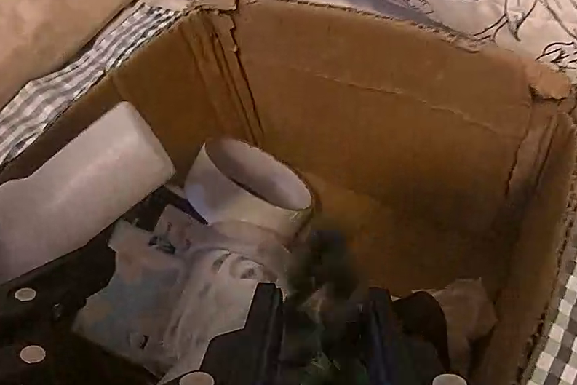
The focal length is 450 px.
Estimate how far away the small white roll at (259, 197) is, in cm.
27.7
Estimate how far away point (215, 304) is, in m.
0.221
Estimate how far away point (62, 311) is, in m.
0.121
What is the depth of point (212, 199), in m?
0.257
